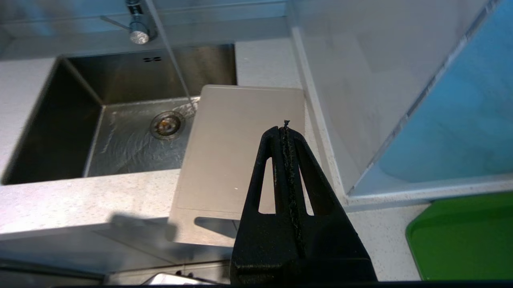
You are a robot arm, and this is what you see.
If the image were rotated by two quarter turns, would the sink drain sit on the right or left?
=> right
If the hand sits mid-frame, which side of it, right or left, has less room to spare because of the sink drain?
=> left
